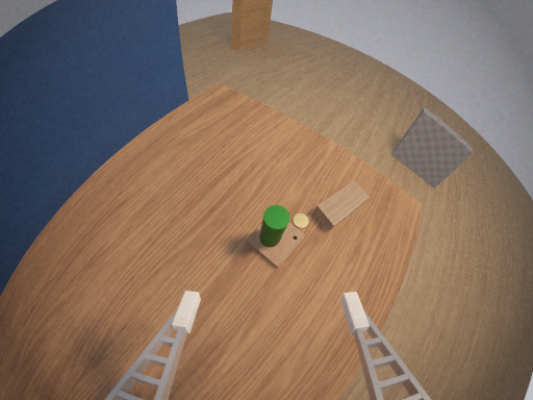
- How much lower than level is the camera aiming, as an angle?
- 60°
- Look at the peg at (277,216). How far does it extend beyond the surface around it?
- 6.8 centimetres
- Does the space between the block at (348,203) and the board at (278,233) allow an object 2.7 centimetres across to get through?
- Yes
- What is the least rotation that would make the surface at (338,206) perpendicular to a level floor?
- 90°
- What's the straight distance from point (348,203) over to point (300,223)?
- 8.2 centimetres
